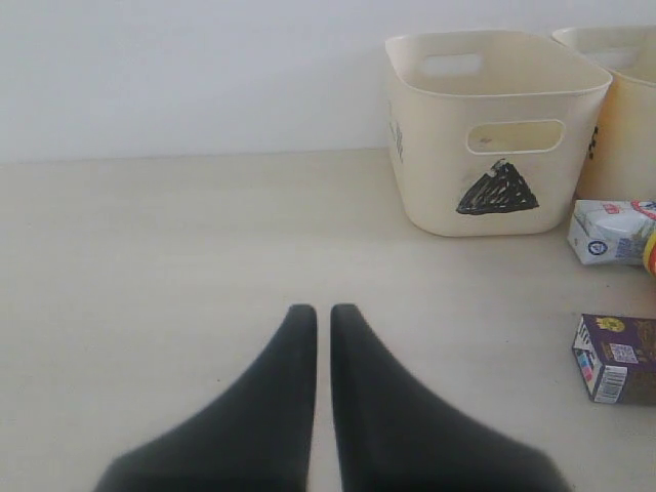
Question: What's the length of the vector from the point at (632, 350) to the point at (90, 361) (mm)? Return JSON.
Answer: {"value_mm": 362}

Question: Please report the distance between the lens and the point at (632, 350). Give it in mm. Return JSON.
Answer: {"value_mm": 309}

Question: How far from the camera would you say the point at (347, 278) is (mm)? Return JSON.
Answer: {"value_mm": 441}

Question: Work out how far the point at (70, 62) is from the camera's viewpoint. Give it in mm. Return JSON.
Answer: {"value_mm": 606}

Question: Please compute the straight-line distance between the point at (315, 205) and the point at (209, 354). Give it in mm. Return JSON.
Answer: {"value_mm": 230}

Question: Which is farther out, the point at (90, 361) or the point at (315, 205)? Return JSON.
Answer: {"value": "point at (315, 205)"}

